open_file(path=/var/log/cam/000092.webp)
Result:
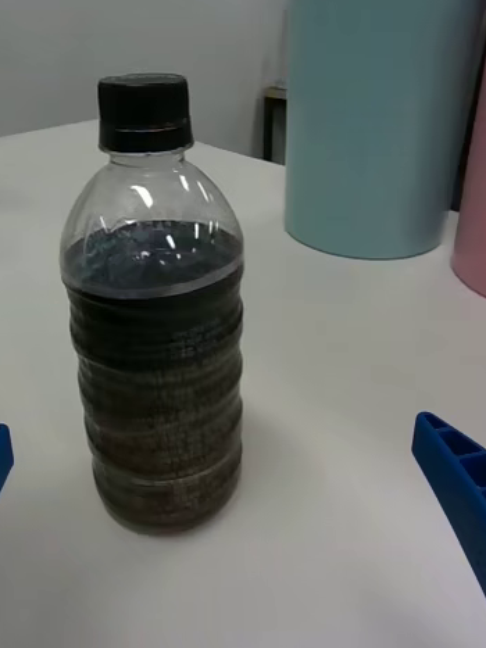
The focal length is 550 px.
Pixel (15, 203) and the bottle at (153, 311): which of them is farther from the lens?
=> pixel (15, 203)
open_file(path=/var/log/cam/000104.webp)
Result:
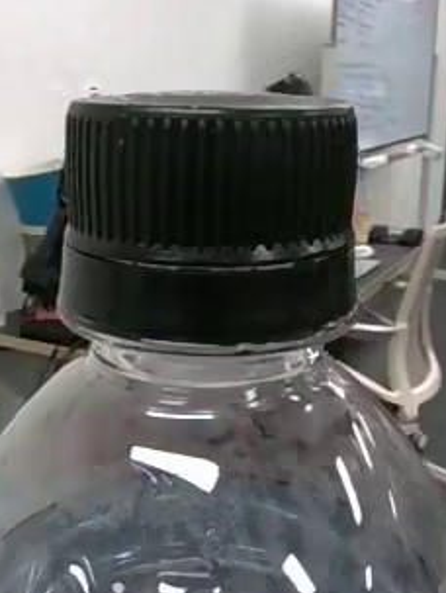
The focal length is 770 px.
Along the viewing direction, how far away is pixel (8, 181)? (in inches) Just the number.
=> 77.8
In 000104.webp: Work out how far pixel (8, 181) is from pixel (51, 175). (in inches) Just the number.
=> 5.4
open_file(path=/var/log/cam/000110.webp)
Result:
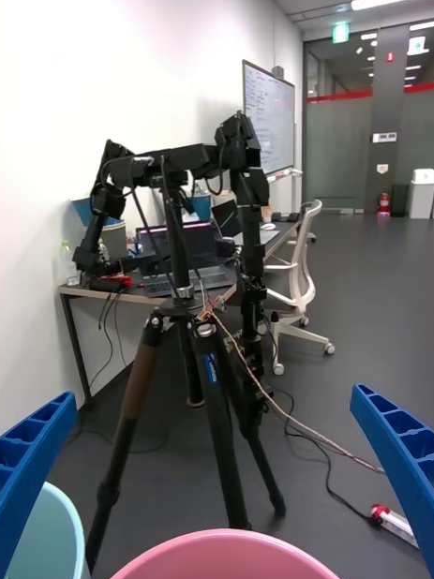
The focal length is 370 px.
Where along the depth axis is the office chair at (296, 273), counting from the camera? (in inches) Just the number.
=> 78.9
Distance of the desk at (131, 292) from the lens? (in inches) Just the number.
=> 60.7
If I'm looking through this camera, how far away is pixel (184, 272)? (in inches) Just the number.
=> 27.0
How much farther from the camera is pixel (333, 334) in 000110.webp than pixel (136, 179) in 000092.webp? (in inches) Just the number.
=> 91.9
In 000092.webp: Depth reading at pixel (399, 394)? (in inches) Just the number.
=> 12.8
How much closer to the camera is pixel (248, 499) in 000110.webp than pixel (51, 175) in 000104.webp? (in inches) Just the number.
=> 20.6
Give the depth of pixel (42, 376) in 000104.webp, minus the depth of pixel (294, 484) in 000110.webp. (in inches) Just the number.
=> 29.7
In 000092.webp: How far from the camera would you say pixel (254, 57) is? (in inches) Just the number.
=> 71.9
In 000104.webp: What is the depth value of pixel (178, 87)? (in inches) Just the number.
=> 108.3
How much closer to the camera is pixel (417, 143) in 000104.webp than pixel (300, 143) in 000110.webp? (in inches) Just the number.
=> 64.9
